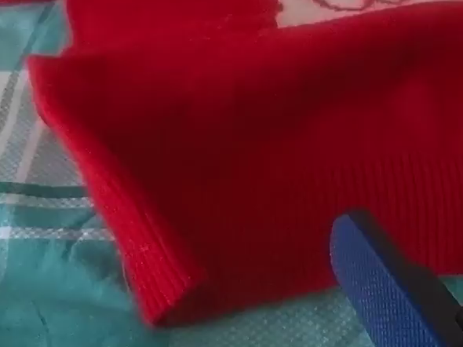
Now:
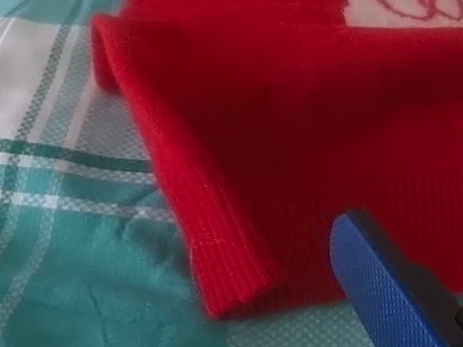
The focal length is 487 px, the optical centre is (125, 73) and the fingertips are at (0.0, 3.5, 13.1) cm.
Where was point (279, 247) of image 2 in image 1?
[209, 252]
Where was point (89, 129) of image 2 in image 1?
[39, 163]
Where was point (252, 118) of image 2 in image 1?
[177, 133]
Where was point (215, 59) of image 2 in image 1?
[138, 82]
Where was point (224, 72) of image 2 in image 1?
[146, 93]
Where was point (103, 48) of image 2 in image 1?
[40, 87]
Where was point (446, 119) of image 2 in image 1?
[385, 104]
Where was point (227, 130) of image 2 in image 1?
[154, 148]
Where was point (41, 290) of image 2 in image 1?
out of view
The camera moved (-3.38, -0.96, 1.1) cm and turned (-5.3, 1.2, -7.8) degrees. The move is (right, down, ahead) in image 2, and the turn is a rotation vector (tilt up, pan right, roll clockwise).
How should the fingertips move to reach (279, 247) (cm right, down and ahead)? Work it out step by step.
Match in image 1: (209, 252)
Lens distortion: too large to triangulate
Depth by eye ≈ 15.5 cm
Right of the camera ≈ 5.3 cm
Down from the camera ≈ 6.0 cm
Offset = (right, down, depth) - fingertips = (5.3, 6.0, 15.5) - (0.0, 3.5, 13.1) = (5.3, 2.5, 2.4) cm
If I closed now, would that point be between the fingertips? no
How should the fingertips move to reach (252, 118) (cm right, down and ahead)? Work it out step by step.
Match in image 1: (177, 133)
Lens distortion: small
Corrected for the turn = (177, 133) rotated by (5.3, -1.2, 7.8) degrees = (161, 93)
Disparity in x = 161 - 252 = -91 px
Pixels from centre = 161 - 125 = 36 px
Depth = (focal length × move right - pixels from centre × move ahead) / disparity = (487 × (-3.38) - 36 × 1.1) / (-91) = (-1646.06 - 39.6) / (-91) = -1685.66 / (-91) = 18.5 cm
Right of the camera = (x - centre x) × depth / focal length = (252 - 125) × 18.5 / 487 = 4.8 cm
Down from the camera = (y - centre y) × depth / focal length = (118 - 73) × 18.5 / 487 = 1.7 cm
Offset = (right, down, depth) - fingertips = (4.8, 1.7, 18.5) - (0.0, 3.5, 13.1) = (4.8, -1.8, 5.4) cm
If I closed now, would that point be between the fingertips? no
